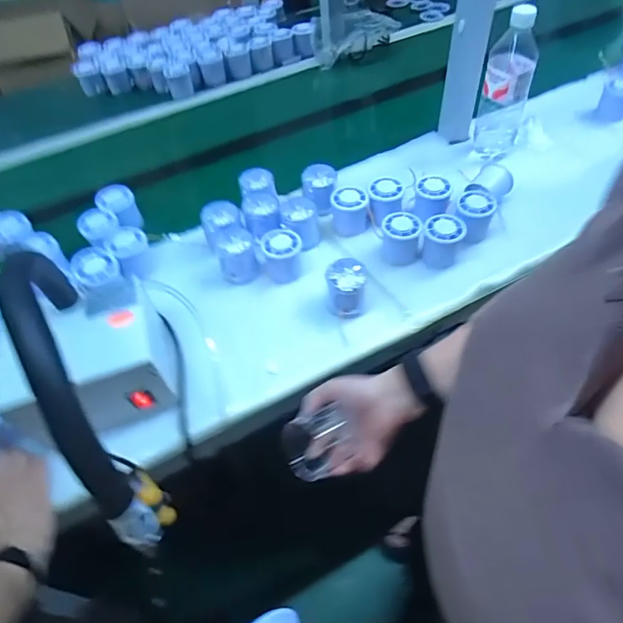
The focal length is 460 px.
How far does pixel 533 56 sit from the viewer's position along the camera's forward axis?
687mm

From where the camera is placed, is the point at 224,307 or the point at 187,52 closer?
the point at 224,307

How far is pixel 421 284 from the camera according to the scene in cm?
67.2

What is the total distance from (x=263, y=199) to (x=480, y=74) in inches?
16.83

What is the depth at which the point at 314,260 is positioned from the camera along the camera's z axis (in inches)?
26.88

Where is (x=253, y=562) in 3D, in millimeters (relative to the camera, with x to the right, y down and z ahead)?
(-137, 593, 1091)

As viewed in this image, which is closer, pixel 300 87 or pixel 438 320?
pixel 438 320

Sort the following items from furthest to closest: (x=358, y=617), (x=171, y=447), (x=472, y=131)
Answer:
1. (x=358, y=617)
2. (x=472, y=131)
3. (x=171, y=447)

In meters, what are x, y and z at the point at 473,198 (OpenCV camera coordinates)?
(0.237, -0.165, 0.669)

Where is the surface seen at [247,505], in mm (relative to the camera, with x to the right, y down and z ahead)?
(-148, 450, 1071)

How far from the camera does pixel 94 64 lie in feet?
3.523

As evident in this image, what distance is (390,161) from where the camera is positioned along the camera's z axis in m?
0.825

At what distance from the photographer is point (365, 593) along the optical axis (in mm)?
1064

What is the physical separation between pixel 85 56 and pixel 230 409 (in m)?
0.996

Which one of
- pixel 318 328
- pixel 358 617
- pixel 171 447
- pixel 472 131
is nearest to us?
pixel 171 447

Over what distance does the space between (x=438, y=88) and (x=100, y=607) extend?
1295 mm

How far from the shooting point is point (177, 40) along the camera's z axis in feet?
3.689

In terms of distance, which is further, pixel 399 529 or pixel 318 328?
pixel 399 529

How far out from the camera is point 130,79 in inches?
41.57

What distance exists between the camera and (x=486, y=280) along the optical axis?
653 mm

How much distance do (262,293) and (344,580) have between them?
2.684 ft

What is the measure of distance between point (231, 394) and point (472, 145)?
0.629 metres

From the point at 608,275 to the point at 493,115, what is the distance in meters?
0.724
